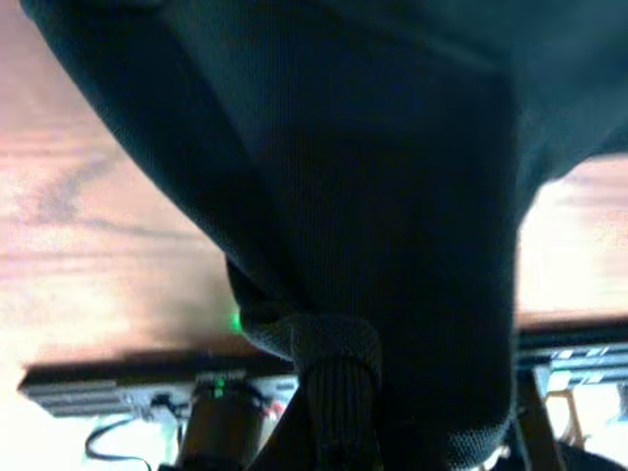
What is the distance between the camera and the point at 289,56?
0.202 metres

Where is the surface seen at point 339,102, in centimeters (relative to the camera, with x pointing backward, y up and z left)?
(-20.8, 6.5, -1.3)

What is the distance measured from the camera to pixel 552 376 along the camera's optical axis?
0.335 metres

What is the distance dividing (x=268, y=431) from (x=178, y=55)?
30.8 centimetres

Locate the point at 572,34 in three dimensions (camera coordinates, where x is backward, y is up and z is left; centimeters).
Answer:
(-18.8, 9.4, -12.1)

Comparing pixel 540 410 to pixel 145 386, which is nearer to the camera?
pixel 540 410

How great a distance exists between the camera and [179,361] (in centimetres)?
39.3

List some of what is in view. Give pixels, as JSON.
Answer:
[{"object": "black cloth", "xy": [356, 196]}]

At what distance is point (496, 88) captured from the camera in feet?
0.680

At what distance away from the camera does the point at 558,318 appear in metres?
0.319

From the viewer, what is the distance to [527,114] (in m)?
0.213

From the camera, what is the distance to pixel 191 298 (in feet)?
1.108

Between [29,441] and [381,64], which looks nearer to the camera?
[381,64]

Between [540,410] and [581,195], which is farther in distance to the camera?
[540,410]

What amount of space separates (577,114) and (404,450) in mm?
217

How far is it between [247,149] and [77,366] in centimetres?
32.0

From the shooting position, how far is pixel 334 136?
0.210 m

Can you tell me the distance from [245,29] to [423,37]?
83mm
